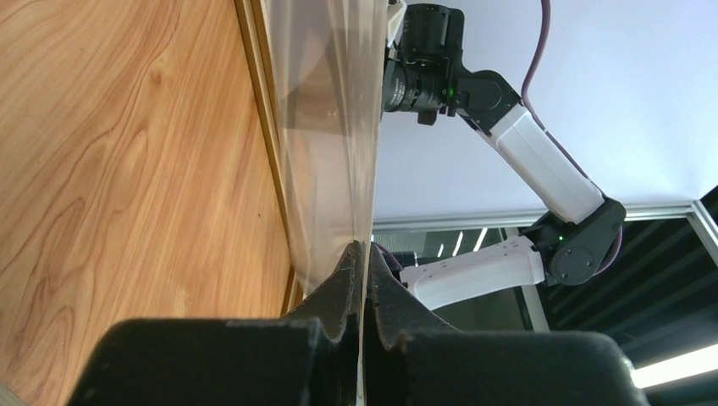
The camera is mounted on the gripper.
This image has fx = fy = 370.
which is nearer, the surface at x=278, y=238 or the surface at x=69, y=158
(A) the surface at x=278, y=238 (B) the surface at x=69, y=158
(B)
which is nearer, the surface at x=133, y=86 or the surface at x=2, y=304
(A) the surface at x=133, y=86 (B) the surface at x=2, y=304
(B)
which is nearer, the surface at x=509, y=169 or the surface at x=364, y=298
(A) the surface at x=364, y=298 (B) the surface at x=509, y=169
(A)
